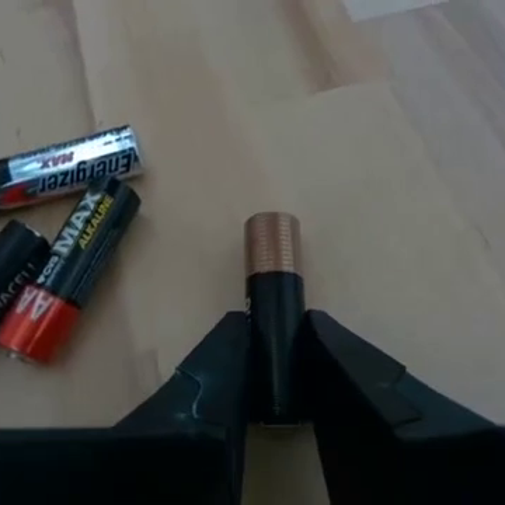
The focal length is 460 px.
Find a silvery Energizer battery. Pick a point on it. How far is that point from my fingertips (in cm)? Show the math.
Where the fingertips would meet: pixel (272, 333), depth ≈ 10.9 cm
Silvery Energizer battery: pixel (18, 181), depth ≈ 10.1 cm
Ahead = object depth - fingertip depth = 10.1 - 10.9 = -0.8 cm
Right of the fingertips ≈ -5.7 cm
Down from the fingertips ≈ -3.5 cm
Distance = √(ahead² + right² + down²) = √((-0.8)² + (-5.7)² + (-3.5)²) = 6.7 cm
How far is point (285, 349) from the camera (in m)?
0.09
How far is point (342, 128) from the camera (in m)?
0.12
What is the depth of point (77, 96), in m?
0.13
